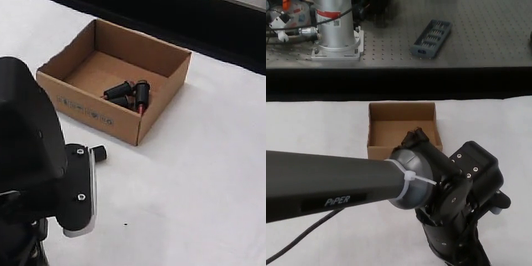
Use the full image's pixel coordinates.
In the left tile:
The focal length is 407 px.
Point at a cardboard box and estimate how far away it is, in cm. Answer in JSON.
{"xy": [86, 106], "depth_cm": 50.9}
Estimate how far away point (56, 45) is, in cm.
63.2
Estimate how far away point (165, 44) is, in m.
0.56
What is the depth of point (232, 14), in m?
0.62
